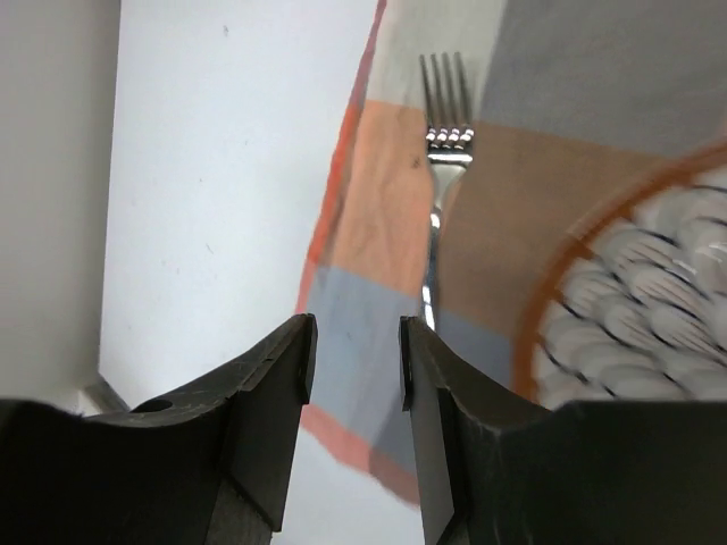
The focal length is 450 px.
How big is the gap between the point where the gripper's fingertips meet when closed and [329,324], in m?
0.156

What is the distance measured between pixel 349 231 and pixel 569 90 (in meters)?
0.144

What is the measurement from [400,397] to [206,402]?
21.1cm

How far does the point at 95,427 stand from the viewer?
0.041m

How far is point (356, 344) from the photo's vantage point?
0.291 m

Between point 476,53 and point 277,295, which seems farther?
point 277,295

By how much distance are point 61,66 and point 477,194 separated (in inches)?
16.03

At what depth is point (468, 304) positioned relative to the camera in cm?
24.1

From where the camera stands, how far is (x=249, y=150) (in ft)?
1.079

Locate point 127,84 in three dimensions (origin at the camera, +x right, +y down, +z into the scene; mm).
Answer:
(-231, -174, 414)

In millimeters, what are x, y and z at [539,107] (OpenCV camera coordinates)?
(77, -76, 207)

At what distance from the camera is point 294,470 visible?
352mm

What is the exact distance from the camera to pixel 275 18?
296mm

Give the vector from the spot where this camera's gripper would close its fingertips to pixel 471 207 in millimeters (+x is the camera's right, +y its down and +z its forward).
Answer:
(57, -51, 83)

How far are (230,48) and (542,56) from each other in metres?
0.230

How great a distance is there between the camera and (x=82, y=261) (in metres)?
0.495

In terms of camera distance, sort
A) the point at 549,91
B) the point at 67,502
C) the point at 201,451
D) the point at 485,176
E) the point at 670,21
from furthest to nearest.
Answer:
1. the point at 485,176
2. the point at 549,91
3. the point at 670,21
4. the point at 201,451
5. the point at 67,502

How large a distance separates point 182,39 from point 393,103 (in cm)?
21.8

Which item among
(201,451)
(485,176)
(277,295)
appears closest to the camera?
(201,451)

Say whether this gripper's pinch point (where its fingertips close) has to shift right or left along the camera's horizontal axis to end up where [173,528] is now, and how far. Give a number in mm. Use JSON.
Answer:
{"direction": "left", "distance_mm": 21}

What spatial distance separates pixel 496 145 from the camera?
0.221 metres

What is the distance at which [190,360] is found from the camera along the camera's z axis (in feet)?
1.368

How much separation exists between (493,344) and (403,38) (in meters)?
0.173

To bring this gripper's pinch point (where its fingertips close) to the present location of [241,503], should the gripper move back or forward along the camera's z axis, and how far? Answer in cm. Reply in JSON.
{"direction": "back", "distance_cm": 7.0}

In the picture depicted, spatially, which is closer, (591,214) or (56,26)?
(591,214)

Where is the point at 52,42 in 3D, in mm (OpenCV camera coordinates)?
(-284, -201, 390)
